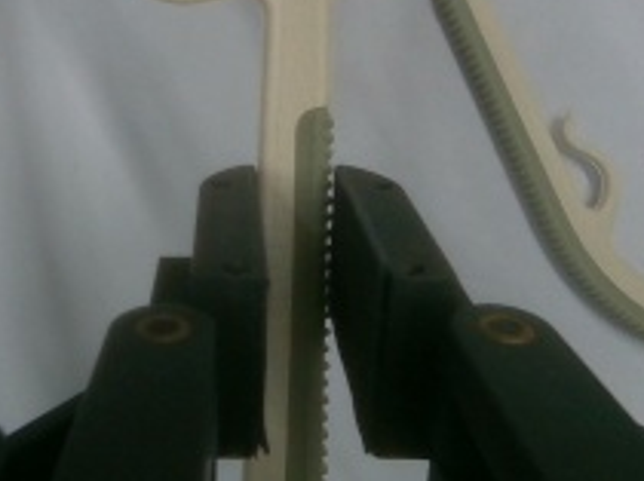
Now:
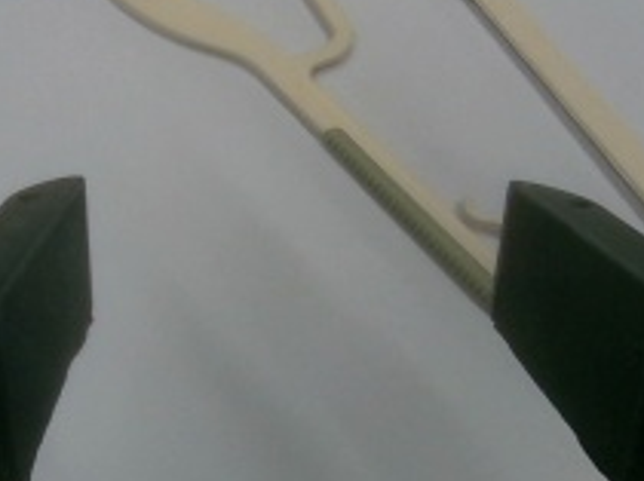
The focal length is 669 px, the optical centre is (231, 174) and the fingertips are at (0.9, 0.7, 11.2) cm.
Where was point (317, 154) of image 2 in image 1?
[428, 12]
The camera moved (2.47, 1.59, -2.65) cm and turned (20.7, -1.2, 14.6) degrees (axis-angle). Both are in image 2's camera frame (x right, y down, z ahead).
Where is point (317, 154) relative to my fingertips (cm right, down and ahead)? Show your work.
Match in image 1: (428, 12)
Lens distortion: small
With the camera's turn undone = (428, 12) rotated by (-20.7, 1.2, -14.6) degrees = (421, 209)
Parallax in x = 421 − 317 = 104 px
Pixels from centre = 421 − 231 = 190 px
Depth = (focal length × move right − pixels from centre × move ahead) ÷ parallax = (669 × 2.47 − 190 × (-2.65)) ÷ 104 = (1652.43 − (-503.5)) ÷ 104 = 2155.93 ÷ 104 = 20.7 cm
Right of the camera = (x − centre x) × depth ÷ focal length = (317 − 231) × 20.7 ÷ 669 = 2.7 cm
Down from the camera = (y − centre y) × depth ÷ focal length = (154 − 174) × 20.7 ÷ 669 = -0.6 cm
From the fingertips = (right, down, depth) − fingertips = (2.7, -0.6, 20.7) − (0.9, 0.7, 11.2) = (1.8, -1.3, 9.5) cm
If I closed now, would that point be between the fingertips? no
